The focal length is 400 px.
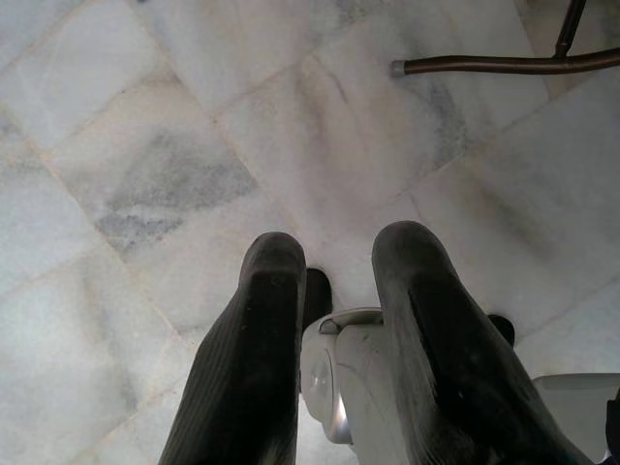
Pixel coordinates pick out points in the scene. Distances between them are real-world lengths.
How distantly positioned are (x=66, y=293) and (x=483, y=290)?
686 millimetres

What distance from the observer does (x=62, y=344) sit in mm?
624

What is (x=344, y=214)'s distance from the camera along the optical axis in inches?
25.69

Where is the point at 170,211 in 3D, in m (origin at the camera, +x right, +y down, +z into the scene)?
(-0.231, -0.033, 0.635)

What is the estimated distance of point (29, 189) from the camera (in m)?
0.626

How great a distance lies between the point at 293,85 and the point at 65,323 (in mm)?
533

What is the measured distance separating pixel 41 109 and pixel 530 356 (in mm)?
910

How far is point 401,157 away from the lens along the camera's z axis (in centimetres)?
66.2

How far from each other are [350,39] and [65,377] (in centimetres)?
72.3

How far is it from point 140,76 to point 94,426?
22.47 inches

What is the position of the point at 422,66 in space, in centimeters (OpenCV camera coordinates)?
(17.1, -25.9, 61.2)

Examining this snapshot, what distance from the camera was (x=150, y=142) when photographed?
0.637 metres

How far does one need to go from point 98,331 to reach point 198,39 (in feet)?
1.652

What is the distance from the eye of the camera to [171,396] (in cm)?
63.0

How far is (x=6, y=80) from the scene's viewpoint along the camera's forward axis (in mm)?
627

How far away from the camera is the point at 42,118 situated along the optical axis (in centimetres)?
62.9

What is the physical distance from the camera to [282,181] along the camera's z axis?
2.124 ft

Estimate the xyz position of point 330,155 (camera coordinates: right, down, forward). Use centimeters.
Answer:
(2.8, -12.7, 65.4)
